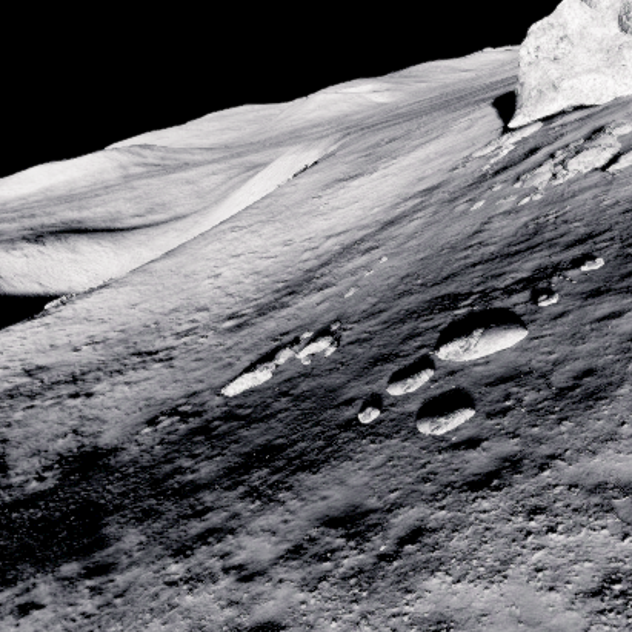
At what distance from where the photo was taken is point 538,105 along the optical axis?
89.9 feet

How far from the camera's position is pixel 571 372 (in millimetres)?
8658

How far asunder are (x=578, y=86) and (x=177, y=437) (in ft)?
86.0

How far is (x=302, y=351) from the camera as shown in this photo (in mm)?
16945

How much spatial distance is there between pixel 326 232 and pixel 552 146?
623 inches

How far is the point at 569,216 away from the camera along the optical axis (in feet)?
51.5

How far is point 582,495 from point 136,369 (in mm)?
25465

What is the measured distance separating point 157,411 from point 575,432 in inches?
644

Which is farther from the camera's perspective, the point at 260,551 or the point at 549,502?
the point at 260,551

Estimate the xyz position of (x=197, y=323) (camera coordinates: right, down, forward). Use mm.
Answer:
(-7558, 488, 31589)

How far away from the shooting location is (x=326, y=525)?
8.22 meters

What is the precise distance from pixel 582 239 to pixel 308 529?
11.0 m

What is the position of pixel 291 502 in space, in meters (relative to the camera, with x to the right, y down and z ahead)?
(-0.46, 3.52, 9.37)

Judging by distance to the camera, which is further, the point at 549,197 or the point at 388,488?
the point at 549,197

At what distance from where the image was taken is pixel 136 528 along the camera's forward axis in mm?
11633

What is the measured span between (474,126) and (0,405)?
3932cm

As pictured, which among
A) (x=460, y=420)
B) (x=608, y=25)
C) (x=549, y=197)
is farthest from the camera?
(x=608, y=25)

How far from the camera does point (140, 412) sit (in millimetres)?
20764

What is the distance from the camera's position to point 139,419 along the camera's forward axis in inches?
791

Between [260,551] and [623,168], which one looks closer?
[260,551]

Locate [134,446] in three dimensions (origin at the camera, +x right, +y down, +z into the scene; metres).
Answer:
(-6.27, 4.52, 17.17)

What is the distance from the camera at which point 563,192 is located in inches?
699

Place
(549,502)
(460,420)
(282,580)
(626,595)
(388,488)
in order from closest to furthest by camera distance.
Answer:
(626,595) → (549,502) → (282,580) → (388,488) → (460,420)
